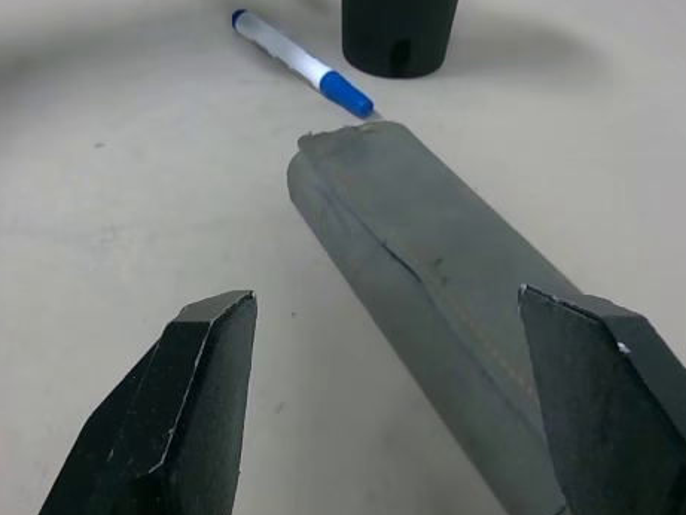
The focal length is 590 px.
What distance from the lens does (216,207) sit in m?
0.200

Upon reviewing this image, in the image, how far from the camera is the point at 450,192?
18.4cm

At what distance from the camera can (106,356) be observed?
15.6cm

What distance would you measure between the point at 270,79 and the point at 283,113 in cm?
2.7

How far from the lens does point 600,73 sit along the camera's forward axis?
292 mm

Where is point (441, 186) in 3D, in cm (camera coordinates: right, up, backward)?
(3.1, 2.2, -18.6)

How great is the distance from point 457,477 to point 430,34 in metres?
0.199

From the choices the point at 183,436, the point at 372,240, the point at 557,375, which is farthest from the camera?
the point at 372,240

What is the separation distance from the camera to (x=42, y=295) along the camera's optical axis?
0.170m

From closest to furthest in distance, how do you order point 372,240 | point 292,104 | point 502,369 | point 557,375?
1. point 557,375
2. point 502,369
3. point 372,240
4. point 292,104

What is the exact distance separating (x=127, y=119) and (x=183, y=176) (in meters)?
0.046

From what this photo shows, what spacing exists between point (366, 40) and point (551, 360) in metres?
0.209

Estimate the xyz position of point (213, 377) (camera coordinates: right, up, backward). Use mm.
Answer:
(-16, -15, -74)

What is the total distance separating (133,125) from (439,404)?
0.536ft

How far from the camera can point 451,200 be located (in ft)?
0.595

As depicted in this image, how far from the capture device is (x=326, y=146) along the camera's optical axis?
0.642 ft

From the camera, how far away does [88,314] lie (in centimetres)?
16.6

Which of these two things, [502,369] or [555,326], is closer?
[555,326]

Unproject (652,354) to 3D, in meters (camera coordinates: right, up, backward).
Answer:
(0.038, -0.012, -0.073)

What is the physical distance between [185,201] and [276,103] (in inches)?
2.80

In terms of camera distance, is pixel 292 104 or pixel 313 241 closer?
pixel 313 241

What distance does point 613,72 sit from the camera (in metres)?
0.294

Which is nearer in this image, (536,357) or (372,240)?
(536,357)
